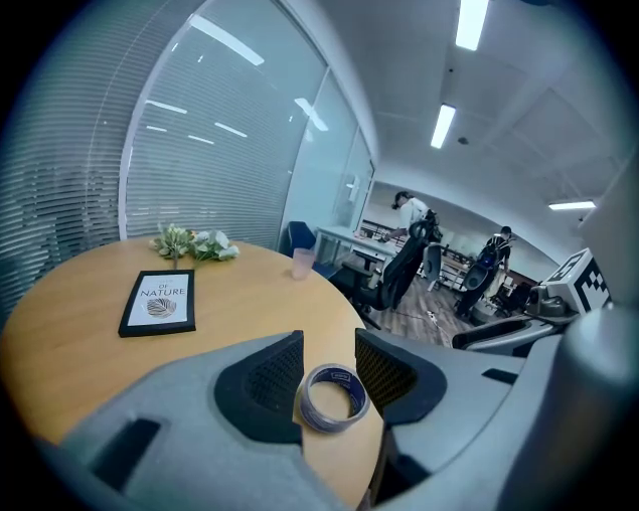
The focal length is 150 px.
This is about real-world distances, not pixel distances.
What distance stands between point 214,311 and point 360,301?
1.08 metres

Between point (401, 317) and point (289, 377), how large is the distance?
6.750ft

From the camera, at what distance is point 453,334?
1461mm

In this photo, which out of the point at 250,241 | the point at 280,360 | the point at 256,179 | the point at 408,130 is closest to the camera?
the point at 280,360

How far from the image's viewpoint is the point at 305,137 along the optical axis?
44.00 inches

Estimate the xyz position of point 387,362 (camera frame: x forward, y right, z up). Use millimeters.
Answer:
(61, 33, -53)

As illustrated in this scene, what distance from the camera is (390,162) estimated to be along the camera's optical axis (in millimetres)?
3251

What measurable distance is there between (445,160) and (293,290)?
4.44 metres

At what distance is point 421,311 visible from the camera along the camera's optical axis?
1918 mm

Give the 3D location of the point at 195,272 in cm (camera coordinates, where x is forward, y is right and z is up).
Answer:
(38.5, -37.1, -5.0)

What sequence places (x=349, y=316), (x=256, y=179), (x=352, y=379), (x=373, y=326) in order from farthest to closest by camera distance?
(x=373, y=326), (x=256, y=179), (x=349, y=316), (x=352, y=379)

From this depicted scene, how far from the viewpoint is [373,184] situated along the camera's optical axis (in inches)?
148.16

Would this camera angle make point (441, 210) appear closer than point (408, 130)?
No

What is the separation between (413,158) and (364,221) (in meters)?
2.11

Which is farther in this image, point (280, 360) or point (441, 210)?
point (441, 210)

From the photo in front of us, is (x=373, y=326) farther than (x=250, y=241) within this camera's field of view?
Yes

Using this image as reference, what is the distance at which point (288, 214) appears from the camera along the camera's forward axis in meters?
1.36

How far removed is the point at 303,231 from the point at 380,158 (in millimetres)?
3340

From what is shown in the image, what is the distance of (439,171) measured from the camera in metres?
2.79

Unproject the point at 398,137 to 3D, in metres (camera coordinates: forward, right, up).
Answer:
(2.890, 1.917, 2.891)

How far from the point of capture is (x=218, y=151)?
0.64m

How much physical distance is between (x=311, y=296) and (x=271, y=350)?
39.0cm

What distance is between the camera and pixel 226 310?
0.992ft
